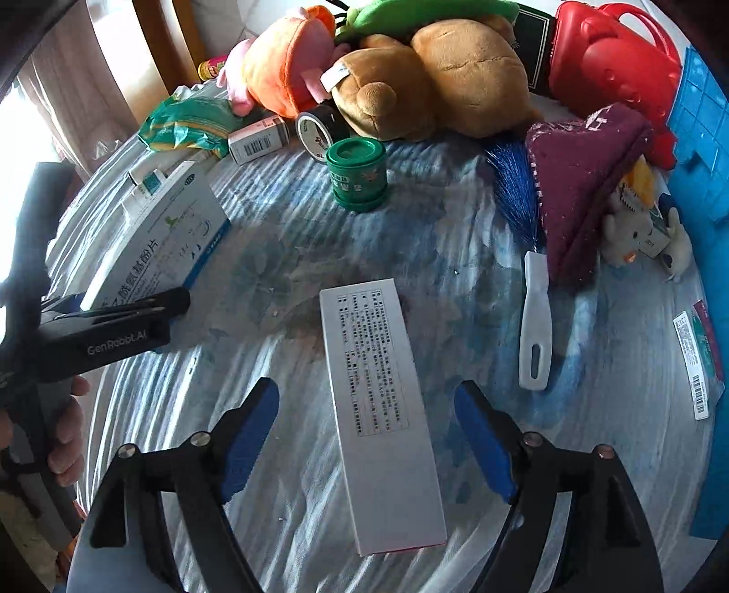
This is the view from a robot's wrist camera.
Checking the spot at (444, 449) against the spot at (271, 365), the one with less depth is the spot at (444, 449).
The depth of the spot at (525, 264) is 167 mm.
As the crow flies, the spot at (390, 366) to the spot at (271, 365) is 71 mm.
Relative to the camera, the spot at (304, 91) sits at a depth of 200 mm.
